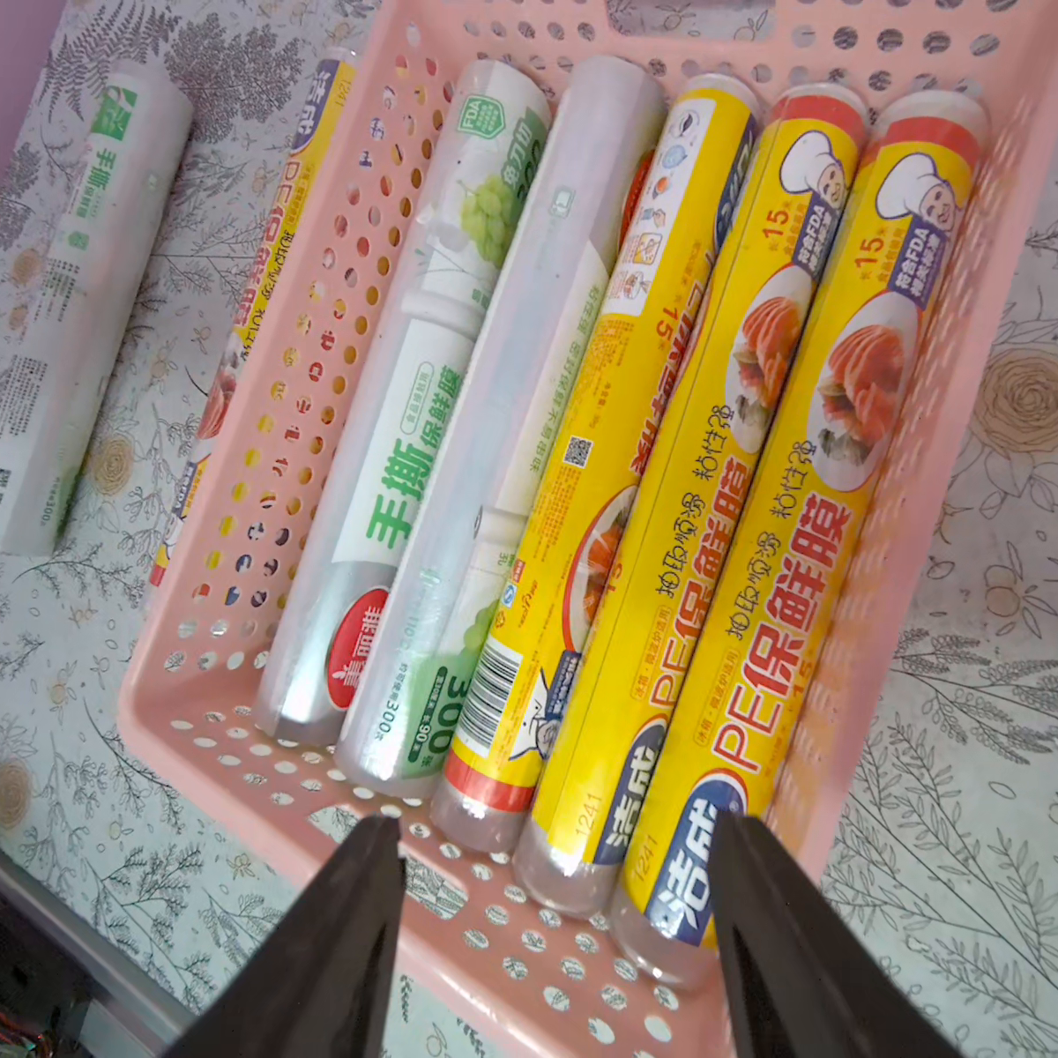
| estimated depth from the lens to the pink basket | 0.189 m. |
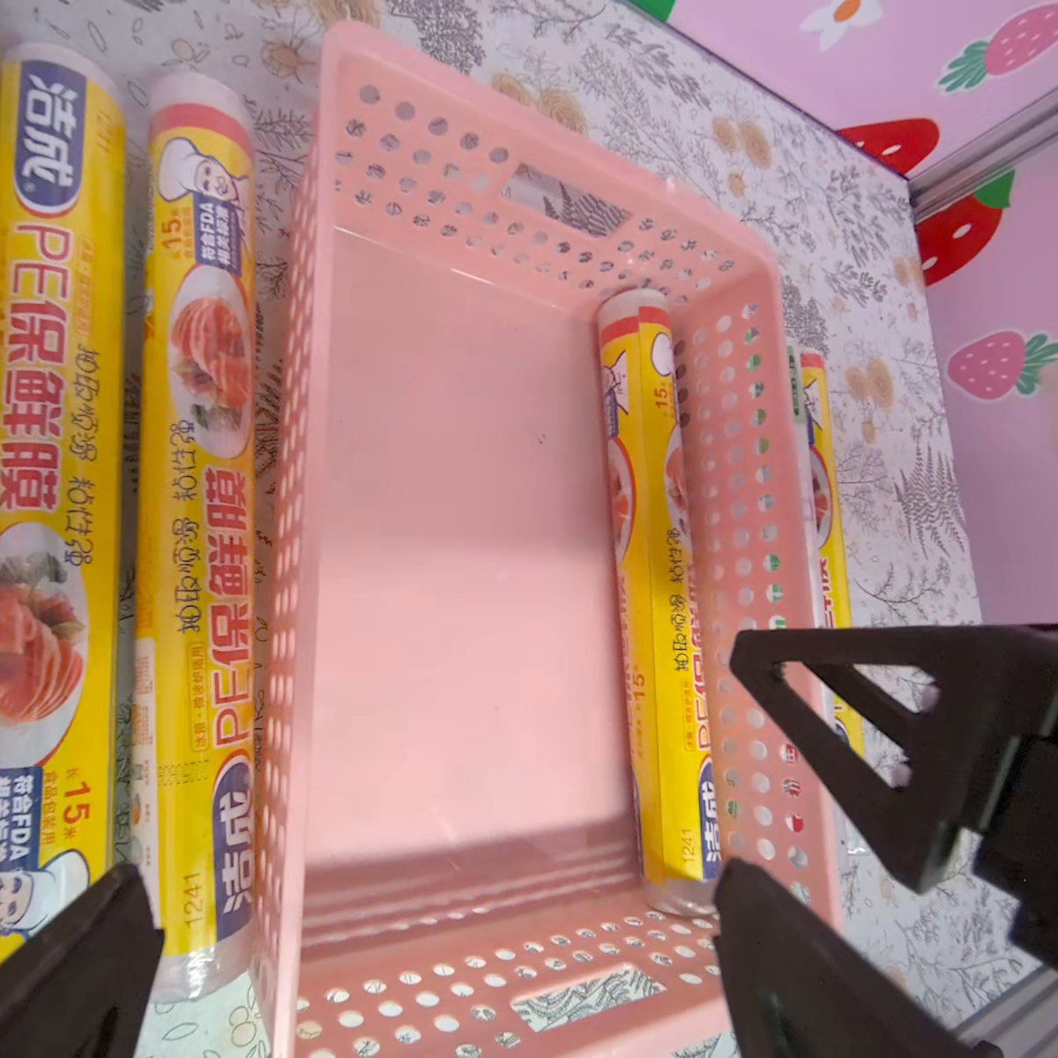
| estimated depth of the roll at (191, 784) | 0.190 m. |
